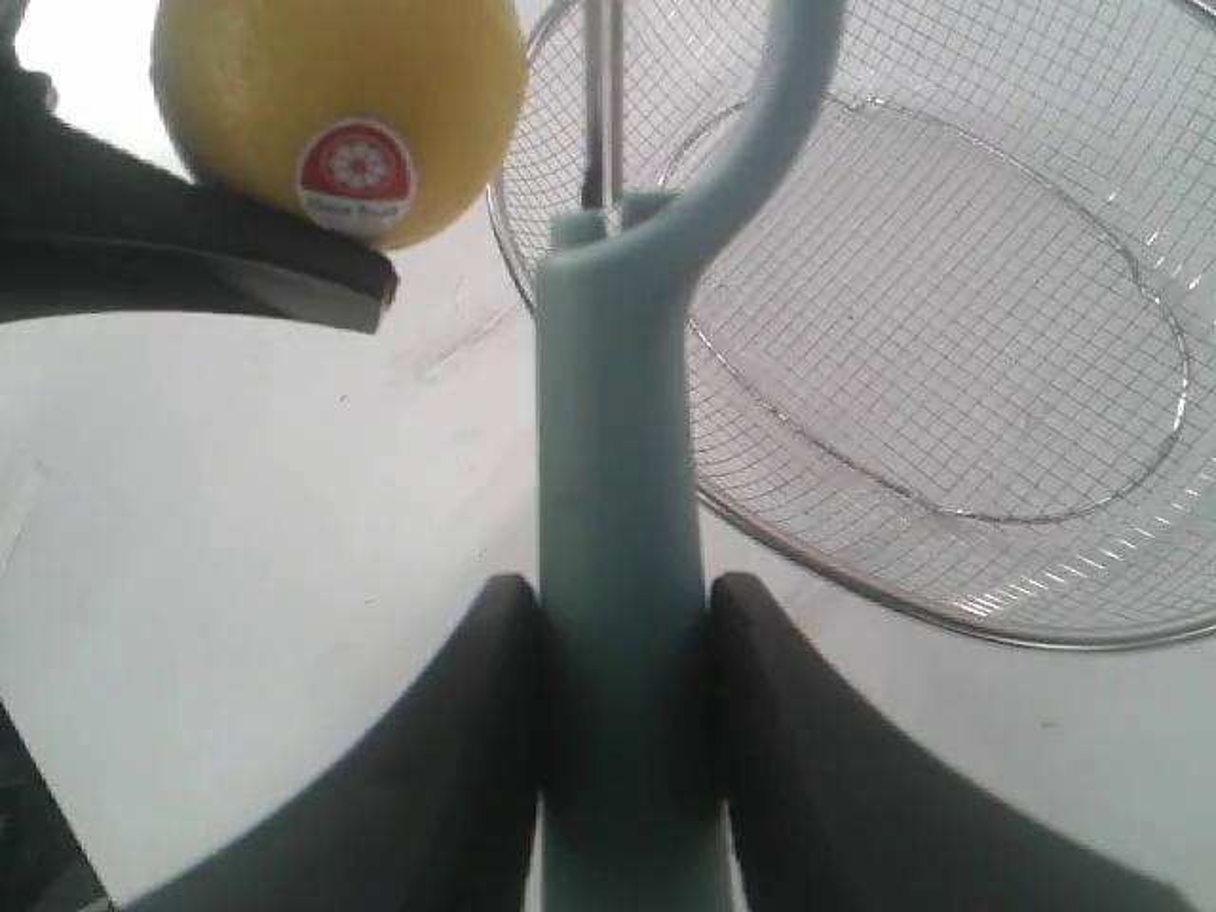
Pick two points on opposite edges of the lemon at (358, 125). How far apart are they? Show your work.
True size ≈ 4.8 cm
Opposite edges: (166, 125), (513, 125)
Apparent size = 513 - 166 = 347 px
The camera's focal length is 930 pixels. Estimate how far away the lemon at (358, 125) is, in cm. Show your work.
Distance = focal length * true size / apparent size = 930 * 4.8 / 347 = 12.9 cm
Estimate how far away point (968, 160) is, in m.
0.340
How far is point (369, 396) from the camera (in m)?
0.384
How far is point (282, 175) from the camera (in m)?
0.126
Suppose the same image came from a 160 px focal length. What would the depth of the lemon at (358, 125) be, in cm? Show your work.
Distance = focal length * true size / apparent size = 160 * 4.8 / 347 = 2.2 cm
